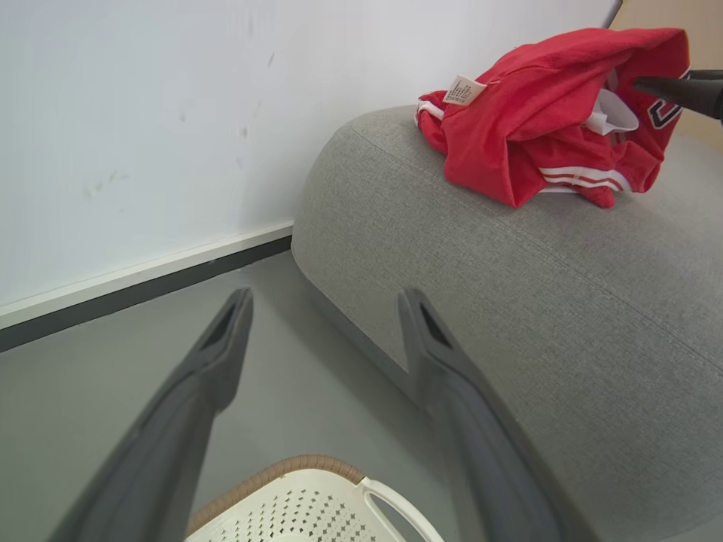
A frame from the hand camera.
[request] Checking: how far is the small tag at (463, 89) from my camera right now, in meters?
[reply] around 0.344 metres
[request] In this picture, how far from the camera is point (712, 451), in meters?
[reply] around 0.294 metres
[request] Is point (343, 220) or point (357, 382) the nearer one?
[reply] point (343, 220)
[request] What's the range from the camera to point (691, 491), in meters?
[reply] around 0.304 metres
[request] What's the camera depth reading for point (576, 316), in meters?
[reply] around 0.333 metres
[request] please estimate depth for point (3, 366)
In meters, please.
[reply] around 0.408 metres
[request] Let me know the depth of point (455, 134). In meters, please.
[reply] around 0.366 metres
